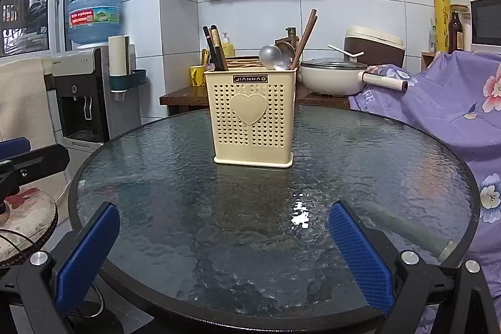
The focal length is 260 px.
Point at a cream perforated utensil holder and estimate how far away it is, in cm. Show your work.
Location: (250, 100)
Edge pixels: (210, 115), (293, 118)
Apparent size = sqrt((293 - 210)^2 + (118 - 115)^2) = 83 px
Real size: about 13.4 cm
Distance from the camera = focal length * real size / apparent size = 260 * 13.4 / 83 = 42.0 cm
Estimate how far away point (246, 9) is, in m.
1.358
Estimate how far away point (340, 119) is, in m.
0.672
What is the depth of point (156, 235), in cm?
27.7
